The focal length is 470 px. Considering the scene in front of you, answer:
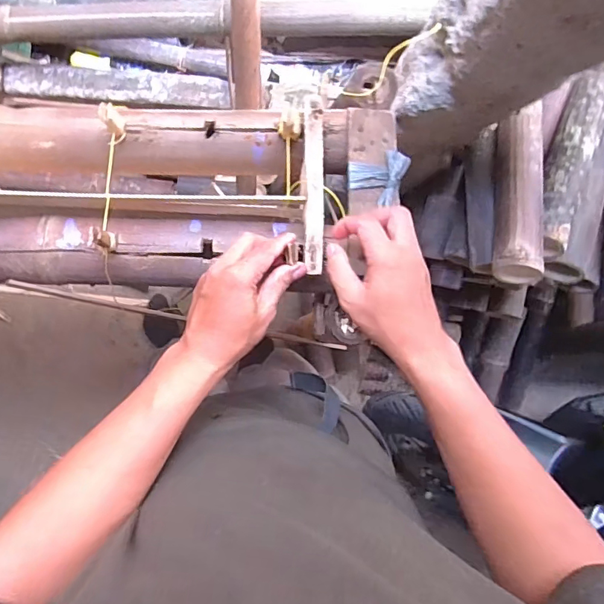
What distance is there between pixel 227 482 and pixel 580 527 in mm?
272

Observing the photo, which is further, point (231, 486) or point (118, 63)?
point (118, 63)

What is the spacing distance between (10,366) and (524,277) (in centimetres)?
148.1

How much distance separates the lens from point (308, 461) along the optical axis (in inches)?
15.22

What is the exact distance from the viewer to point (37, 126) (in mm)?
465

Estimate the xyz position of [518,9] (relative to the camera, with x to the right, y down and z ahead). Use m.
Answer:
(0.203, -0.278, 0.440)

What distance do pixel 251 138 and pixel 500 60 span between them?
0.972 ft

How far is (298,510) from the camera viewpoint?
1.044 ft

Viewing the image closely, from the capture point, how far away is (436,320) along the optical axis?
1.366ft

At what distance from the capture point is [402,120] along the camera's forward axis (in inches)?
29.20

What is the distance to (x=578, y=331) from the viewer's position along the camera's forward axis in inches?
53.60

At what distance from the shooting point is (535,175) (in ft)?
2.41

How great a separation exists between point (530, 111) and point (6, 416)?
1671mm

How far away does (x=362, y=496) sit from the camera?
355 mm

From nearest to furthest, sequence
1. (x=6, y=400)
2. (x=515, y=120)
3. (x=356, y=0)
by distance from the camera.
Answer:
1. (x=515, y=120)
2. (x=356, y=0)
3. (x=6, y=400)

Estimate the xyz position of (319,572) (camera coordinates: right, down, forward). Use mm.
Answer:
(8, 142, 259)

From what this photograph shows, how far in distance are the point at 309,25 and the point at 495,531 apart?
1.07m

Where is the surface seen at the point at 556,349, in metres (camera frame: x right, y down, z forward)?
(0.730, 0.132, 1.420)

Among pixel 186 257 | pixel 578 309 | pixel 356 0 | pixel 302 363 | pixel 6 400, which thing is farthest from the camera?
pixel 6 400

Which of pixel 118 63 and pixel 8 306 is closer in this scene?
pixel 8 306

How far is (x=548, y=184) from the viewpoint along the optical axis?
781 mm

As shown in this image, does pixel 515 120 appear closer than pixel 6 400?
Yes

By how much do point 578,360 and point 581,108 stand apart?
827 mm
